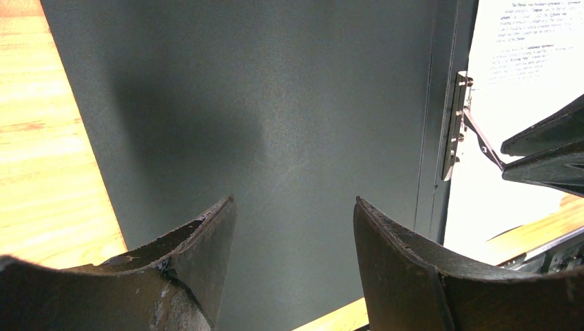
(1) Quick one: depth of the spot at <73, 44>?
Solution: Depth: 14.1 cm.
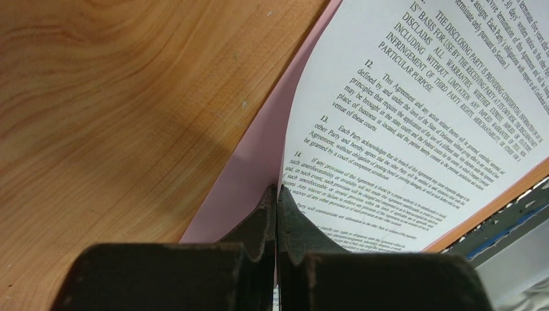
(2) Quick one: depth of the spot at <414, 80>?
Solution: Depth: 13.5 cm.
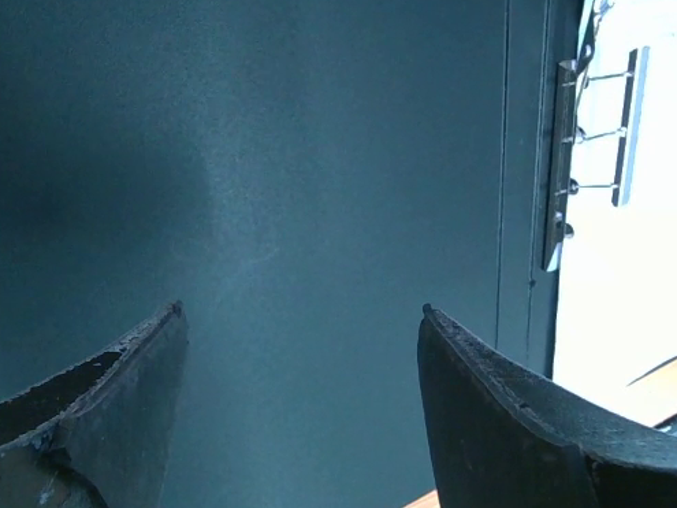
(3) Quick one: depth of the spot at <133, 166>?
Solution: Depth: 18.0 cm.
